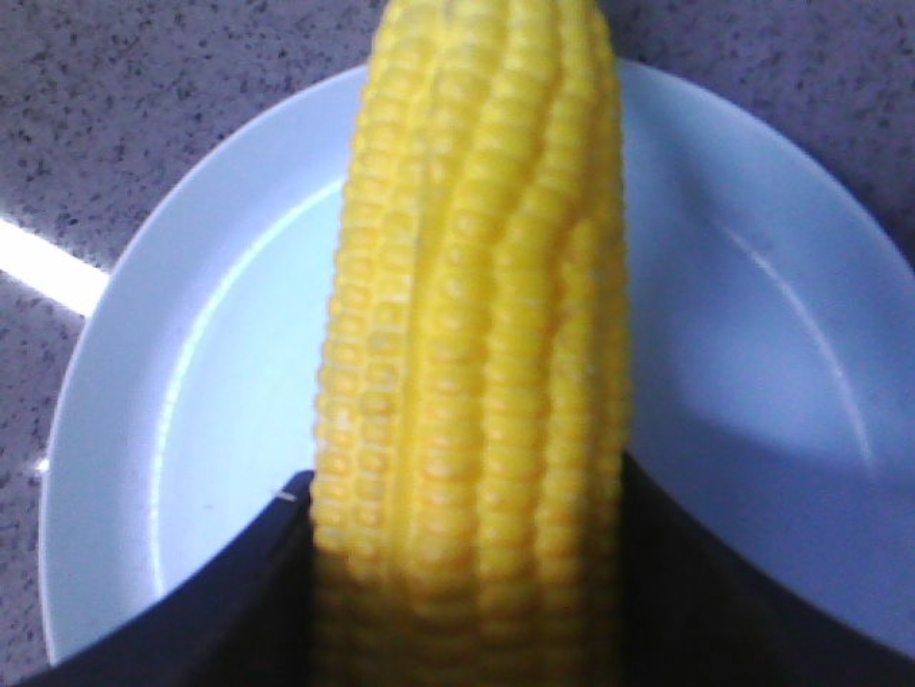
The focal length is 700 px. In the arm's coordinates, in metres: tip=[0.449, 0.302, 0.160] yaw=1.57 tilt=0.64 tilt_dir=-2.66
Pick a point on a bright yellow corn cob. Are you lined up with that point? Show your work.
Bright yellow corn cob: pixel (475, 394)
Spot straight below the gripper: (471, 520)
Offset right in the picture: about 0.010 m
Offset up in the picture: about 0.018 m
Picture right, in the arm's axes = (cos(yaw), sin(yaw)) = (cos(1.57), sin(1.57)) = (0.001, 1.000)
Picture up, in the arm's axes = (-sin(yaw), cos(yaw)) = (-1.000, 0.001)
Move = offset right * picture right + offset up * picture up = 0.010 * (0.001, 1.000) + 0.018 * (-1.000, 0.001) = (-0.018, 0.010) m
Target = tip + move = (0.449, 0.302) + (-0.018, 0.010) = (0.431, 0.312) m
Distance to move = sqrt((-0.018)^2 + 0.010^2) = 0.021 m
Lined up (within 0.02 m)? 0.021 >= 0.02, so no
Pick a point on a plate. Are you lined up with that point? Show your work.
Plate: pixel (774, 294)
Spot straight below the gripper: (471, 520)
Offset right in the picture: about 0.052 m
Offset up in the picture: about 0.039 m
Picture right, in the arm's axes = (cos(yaw), sin(yaw)) = (cos(1.57), sin(1.57)) = (0.001, 1.000)
Picture up, in the arm's axes = (-sin(yaw), cos(yaw)) = (-1.000, 0.001)
Move = offset right * picture right + offset up * picture up = 0.052 * (0.001, 1.000) + 0.039 * (-1.000, 0.001) = (-0.039, 0.052) m
Target = tip + move = (0.449, 0.302) + (-0.039, 0.052) = (0.410, 0.354) m
Distance to move = sqrt((-0.039)^2 + 0.052^2) = 0.065 m
Lined up (within 0.02 m)? 0.065 >= 0.02, so no
